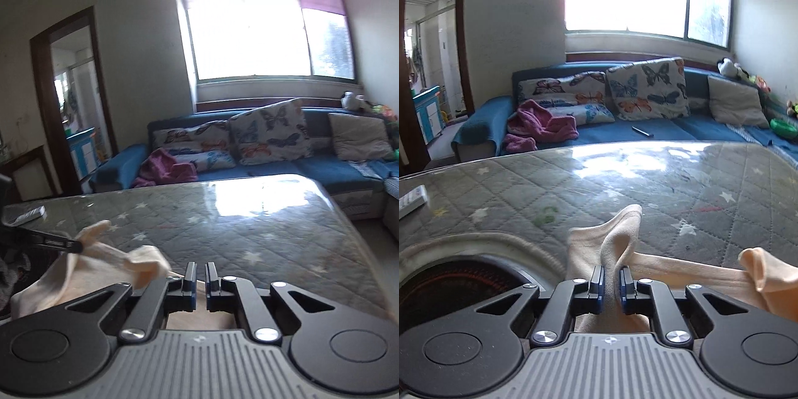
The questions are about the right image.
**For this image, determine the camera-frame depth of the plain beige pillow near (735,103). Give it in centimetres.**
Estimated at 158 centimetres.

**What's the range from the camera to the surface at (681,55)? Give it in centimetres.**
It's 206 centimetres away.

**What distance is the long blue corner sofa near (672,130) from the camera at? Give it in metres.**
That's 1.34 metres.

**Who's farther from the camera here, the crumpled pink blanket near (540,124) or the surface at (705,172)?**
The farther one is the crumpled pink blanket near (540,124).

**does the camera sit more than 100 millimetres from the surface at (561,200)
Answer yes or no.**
Yes

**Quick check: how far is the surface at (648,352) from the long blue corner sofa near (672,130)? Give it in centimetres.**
That's roughly 144 centimetres.

